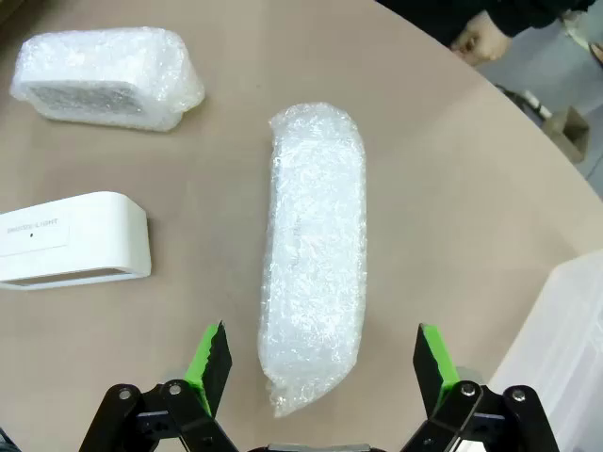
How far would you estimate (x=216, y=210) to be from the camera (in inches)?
10.08

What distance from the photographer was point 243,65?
28.0cm

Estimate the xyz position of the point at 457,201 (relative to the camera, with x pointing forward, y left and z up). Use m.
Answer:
(0.278, -0.136, 0.028)

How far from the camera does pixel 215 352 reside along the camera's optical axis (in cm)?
11.8

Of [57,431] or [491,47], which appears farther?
[491,47]

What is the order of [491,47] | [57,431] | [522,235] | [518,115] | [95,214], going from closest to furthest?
1. [95,214]
2. [57,431]
3. [522,235]
4. [518,115]
5. [491,47]

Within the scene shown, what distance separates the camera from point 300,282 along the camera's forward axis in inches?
6.95

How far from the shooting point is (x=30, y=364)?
0.217m

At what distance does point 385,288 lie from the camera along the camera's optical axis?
259mm

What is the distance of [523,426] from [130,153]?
30.2 cm

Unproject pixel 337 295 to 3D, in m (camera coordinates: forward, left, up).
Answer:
(0.177, -0.019, -0.033)

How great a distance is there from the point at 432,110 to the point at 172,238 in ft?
0.839

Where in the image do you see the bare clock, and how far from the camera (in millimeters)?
[71, 241], 174 millimeters

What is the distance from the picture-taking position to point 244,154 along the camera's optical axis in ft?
0.872

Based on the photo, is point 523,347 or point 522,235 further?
point 522,235

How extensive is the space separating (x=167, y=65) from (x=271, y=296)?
166mm

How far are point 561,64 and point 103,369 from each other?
2.614 meters

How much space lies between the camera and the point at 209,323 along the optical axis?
0.241 metres
